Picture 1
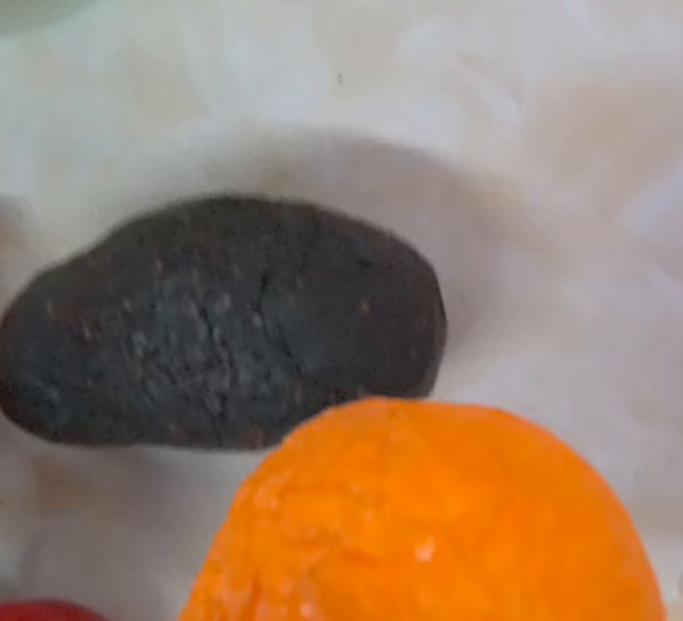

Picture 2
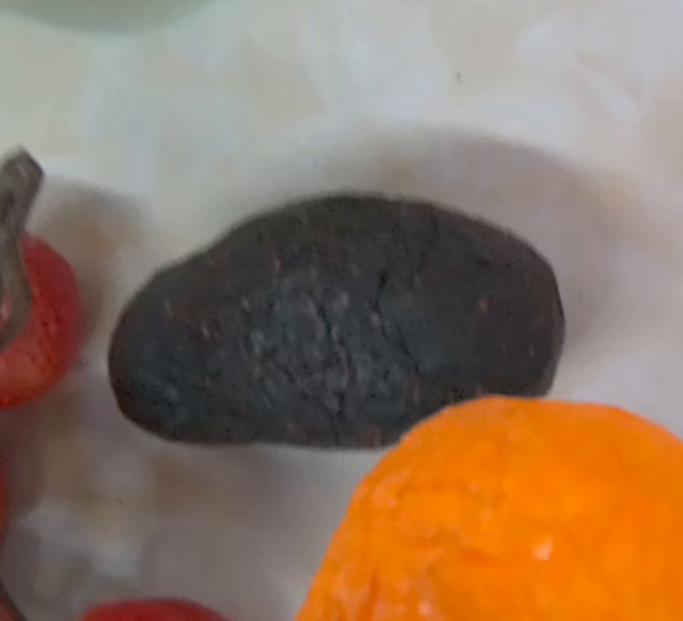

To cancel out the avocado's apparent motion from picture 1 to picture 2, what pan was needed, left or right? Right.
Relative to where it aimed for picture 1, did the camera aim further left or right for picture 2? Left.
